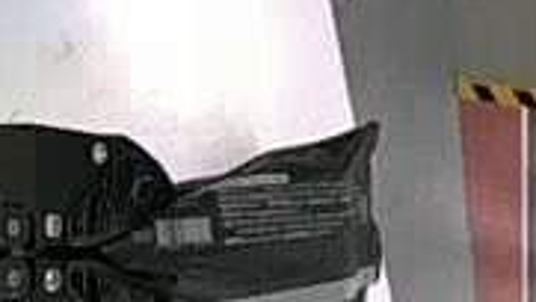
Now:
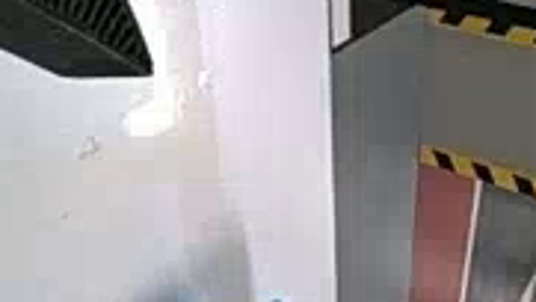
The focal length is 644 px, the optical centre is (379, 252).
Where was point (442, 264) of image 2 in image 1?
[499, 206]
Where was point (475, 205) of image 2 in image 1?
[524, 141]
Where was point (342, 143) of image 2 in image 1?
[375, 89]
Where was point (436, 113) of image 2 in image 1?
[468, 45]
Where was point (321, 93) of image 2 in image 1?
out of view
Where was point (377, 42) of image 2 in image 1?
out of view
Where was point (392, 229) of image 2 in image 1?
[441, 172]
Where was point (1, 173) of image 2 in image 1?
out of view
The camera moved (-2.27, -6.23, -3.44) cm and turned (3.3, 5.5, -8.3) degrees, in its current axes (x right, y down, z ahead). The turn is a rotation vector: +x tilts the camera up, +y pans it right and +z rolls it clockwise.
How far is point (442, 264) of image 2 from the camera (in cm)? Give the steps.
Match in image 1: (499, 206)
Lens distortion: small
Without the rotation = (499, 206) rotated by (-3.3, -5.5, 8.3) degrees = (439, 257)
Parallax in y = 257 - 264 = -7 px, too small to triangulate
Estimated depth ≈ 378.9 cm
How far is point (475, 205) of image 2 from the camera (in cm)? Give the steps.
Match in image 1: (524, 141)
Lens distortion: small
Without the rotation = (524, 141) rotated by (-3.3, -5.5, 8.3) degrees = (471, 197)
Parallax in y = 197 - 205 = -8 px, too small to triangulate
Estimated depth ≈ 394.0 cm
